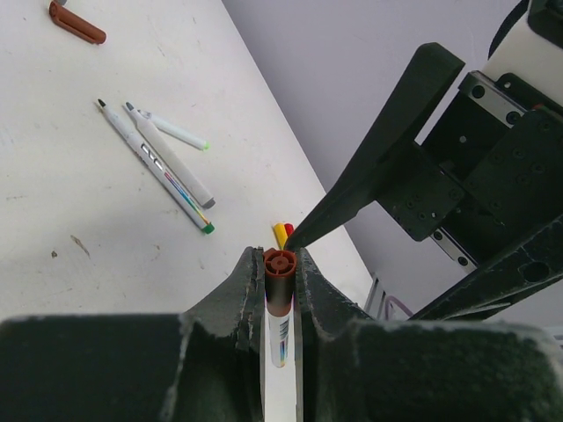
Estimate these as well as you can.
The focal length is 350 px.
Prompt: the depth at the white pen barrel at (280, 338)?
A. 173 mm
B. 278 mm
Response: A

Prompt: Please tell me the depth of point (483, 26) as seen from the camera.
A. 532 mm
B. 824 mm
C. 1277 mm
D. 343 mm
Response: A

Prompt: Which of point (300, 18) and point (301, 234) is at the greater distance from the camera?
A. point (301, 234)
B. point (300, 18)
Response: B

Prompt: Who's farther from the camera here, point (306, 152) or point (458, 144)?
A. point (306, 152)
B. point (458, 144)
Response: A

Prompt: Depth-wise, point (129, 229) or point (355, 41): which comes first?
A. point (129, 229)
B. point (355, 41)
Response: A

